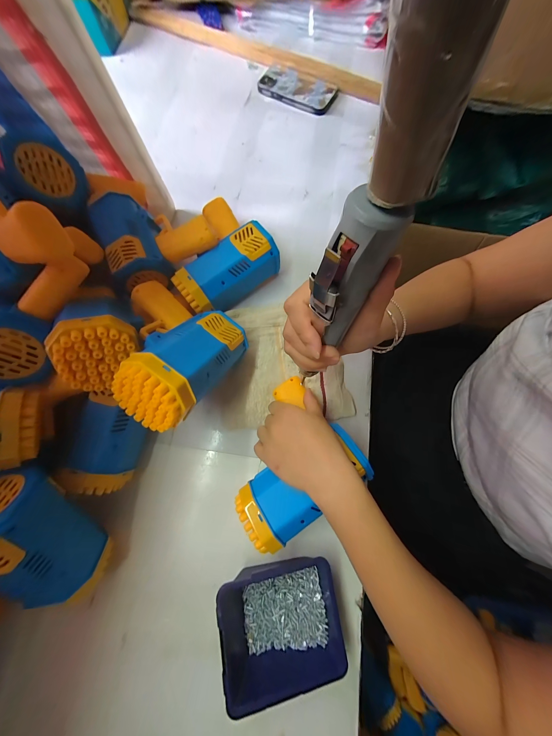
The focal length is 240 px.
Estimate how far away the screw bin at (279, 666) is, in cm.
27.2
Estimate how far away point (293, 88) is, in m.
0.52
